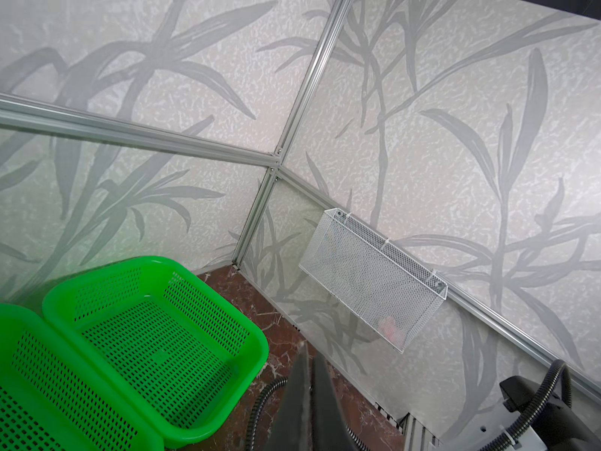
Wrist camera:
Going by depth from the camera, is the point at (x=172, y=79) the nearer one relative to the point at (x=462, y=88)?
Yes
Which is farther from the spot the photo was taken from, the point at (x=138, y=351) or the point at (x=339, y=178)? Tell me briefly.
Looks like the point at (x=339, y=178).
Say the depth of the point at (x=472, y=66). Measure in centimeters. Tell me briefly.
Roughly 57.0 centimeters from the viewpoint.
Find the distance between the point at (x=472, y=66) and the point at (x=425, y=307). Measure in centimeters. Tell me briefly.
Just about 54.2 centimeters.
